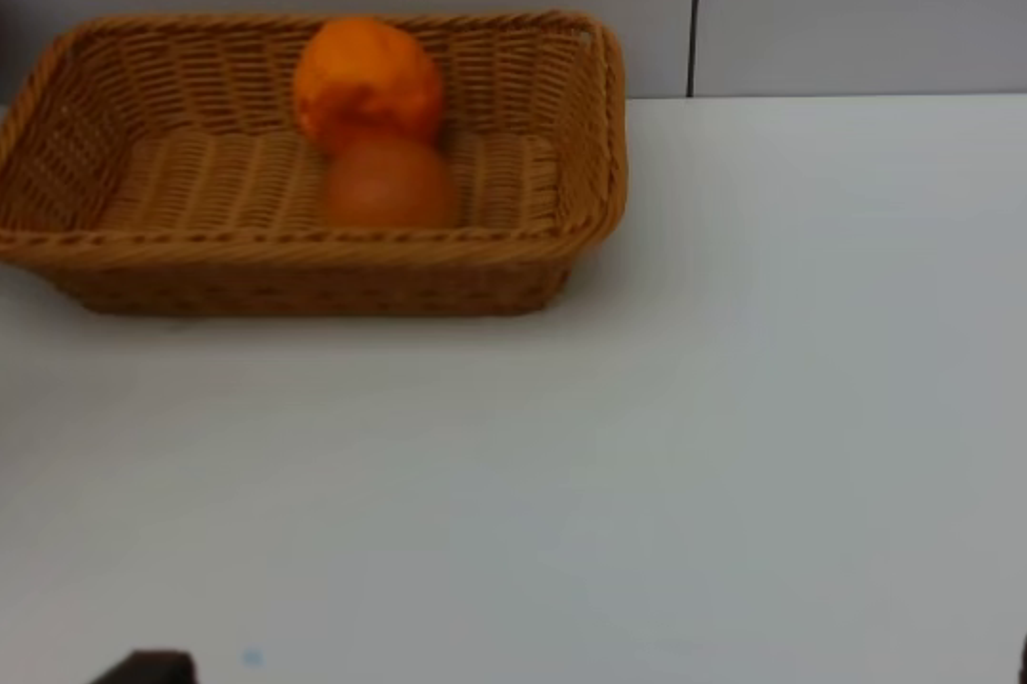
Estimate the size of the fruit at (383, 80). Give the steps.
Actual size: about 7.2 cm
Edge pixels: (294, 90), (438, 75)
Size in the image = sqrt((438 - 294)^2 + (90 - 75)^2) = 145 px
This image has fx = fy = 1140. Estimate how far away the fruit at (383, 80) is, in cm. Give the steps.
Depth = focal length * actual size / size in the image = 1140 * 7.2 / 145 = 56.6 cm
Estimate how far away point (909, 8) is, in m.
0.64
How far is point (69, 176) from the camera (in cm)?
58.2
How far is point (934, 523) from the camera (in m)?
0.46
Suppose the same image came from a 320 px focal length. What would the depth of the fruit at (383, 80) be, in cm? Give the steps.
Depth = focal length * actual size / size in the image = 320 * 7.2 / 145 = 15.9 cm
